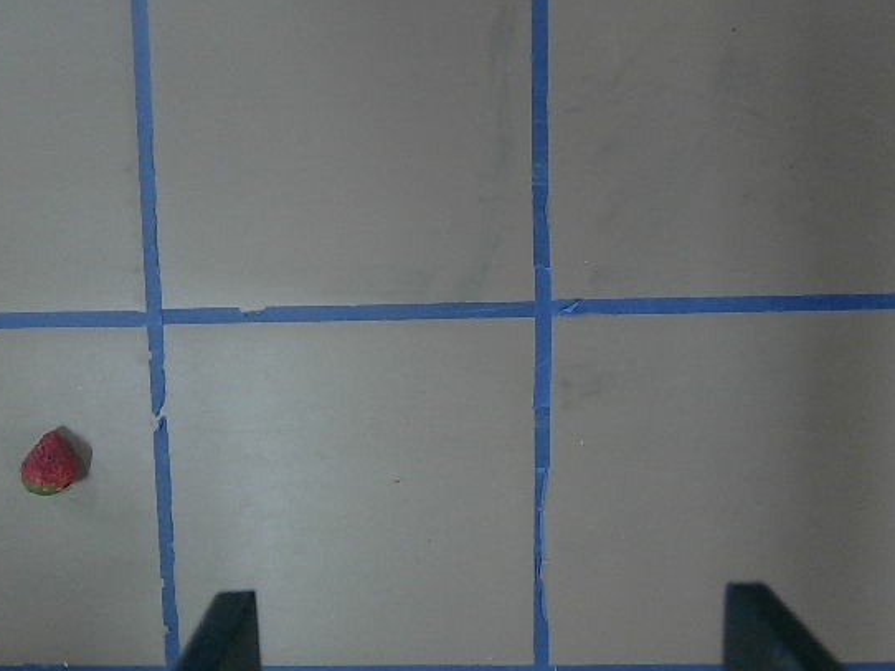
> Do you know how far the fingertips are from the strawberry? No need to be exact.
393mm
